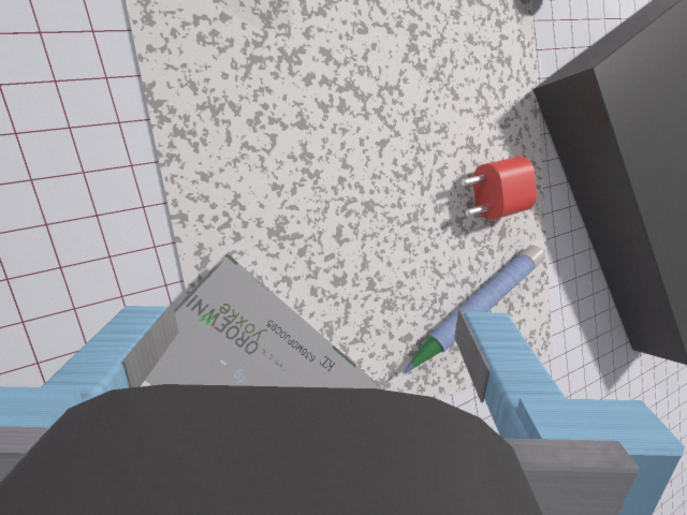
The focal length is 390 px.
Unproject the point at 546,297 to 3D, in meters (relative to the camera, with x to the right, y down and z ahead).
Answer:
(0.157, 0.031, 0.299)

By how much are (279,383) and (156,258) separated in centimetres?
8.9

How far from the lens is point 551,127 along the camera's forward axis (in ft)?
0.920

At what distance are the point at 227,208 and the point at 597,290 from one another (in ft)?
1.004

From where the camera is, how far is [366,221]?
0.230 metres

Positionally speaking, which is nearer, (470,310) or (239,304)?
(239,304)

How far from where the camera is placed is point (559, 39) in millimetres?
283

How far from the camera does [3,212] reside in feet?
0.533

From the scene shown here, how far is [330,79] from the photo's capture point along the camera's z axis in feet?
0.700

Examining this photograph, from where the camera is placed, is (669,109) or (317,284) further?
(669,109)

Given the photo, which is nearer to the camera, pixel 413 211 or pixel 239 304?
pixel 239 304

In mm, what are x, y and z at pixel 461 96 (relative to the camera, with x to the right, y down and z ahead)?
(76, -104, 250)

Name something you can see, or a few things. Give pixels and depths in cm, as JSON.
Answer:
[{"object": "marker", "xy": [480, 303], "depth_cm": 25.5}, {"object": "box", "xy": [631, 166], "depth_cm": 25.9}, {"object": "charger", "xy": [502, 188], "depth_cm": 23.9}]

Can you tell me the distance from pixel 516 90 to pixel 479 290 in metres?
0.141

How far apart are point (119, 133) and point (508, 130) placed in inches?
9.33

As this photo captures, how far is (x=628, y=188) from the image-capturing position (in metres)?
0.263

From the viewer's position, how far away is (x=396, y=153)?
9.23 inches

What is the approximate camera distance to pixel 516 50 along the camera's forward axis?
266 millimetres
